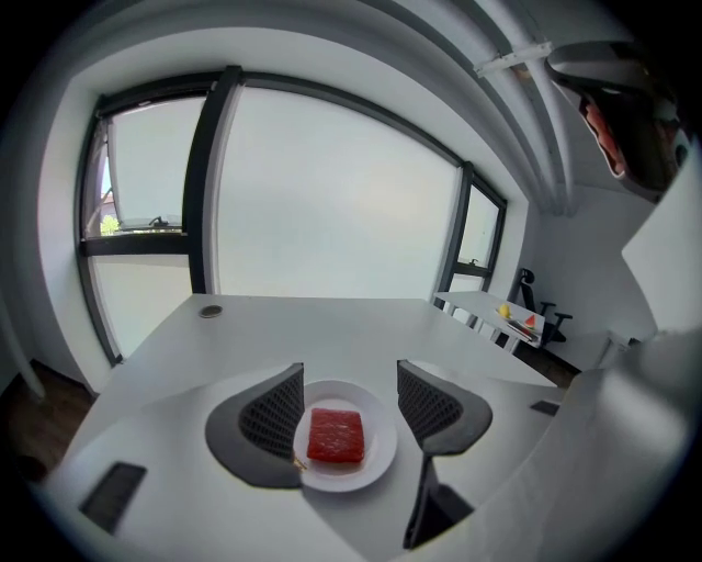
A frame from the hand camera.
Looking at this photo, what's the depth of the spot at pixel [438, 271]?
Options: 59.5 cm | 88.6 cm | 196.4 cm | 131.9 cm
131.9 cm
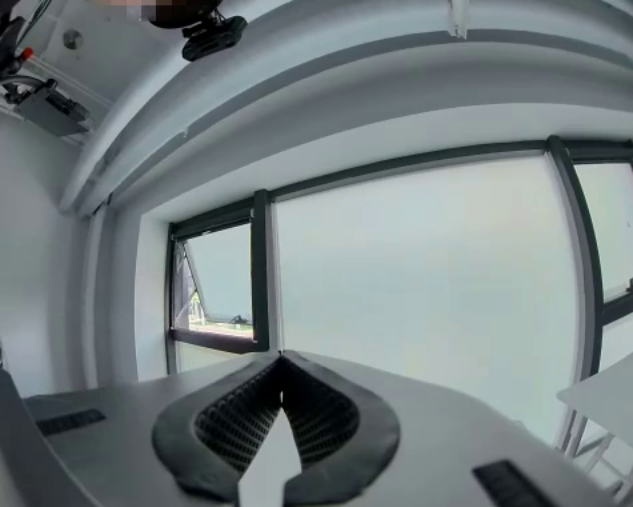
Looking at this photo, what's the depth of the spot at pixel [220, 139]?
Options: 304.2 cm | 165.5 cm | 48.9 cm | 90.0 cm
90.0 cm
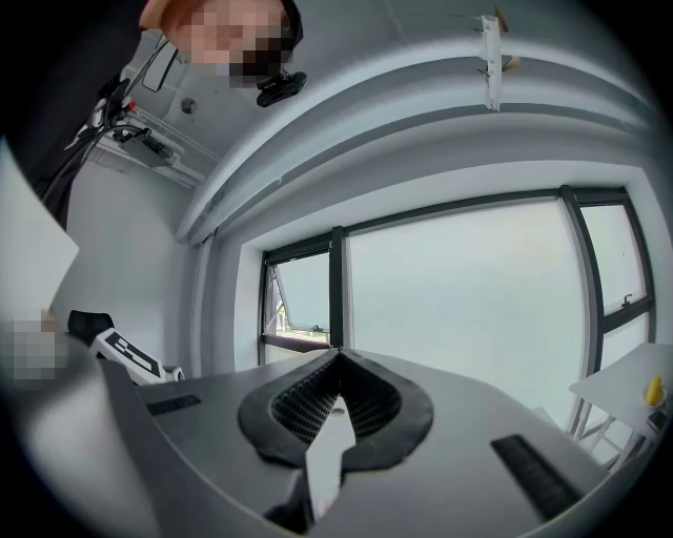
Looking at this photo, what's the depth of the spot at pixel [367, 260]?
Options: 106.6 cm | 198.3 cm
106.6 cm
